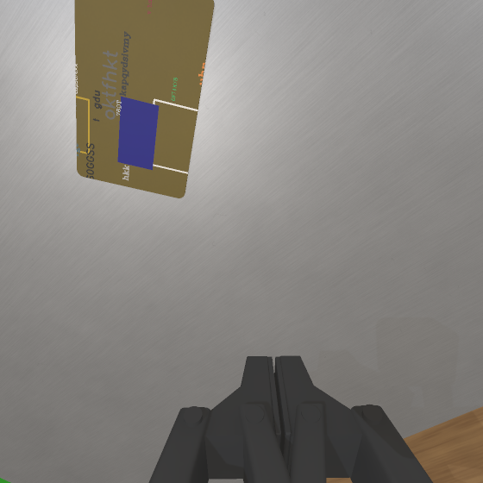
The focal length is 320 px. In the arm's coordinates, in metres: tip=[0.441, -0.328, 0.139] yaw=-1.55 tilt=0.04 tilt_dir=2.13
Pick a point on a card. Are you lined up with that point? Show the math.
Card: at (139, 90)
Where the gripper would land: (264, 248)
Gap right in the image ≈ -0.057 m
Gap up in the image ≈ 0.080 m
Image right, in the arm's axes = (cos(yaw), sin(yaw)) = (cos(-1.55), sin(-1.55)) = (0.021, -1.000)
Image up, in the arm's axes = (-sin(yaw), cos(yaw)) = (1.000, 0.021)
Move = gap right × image right + gap up × image up = -0.057 × (0.021, -1.000) + 0.080 × (1.000, 0.021) = (0.079, 0.059) m
New position = tip + move = (0.441, -0.328) + (0.079, 0.059) = (0.520, -0.269) m
Length of the move = √(0.079² + 0.059²) = 0.099 m
Lined up (within 0.02 m)? 0.099 ≥ 0.02, so no
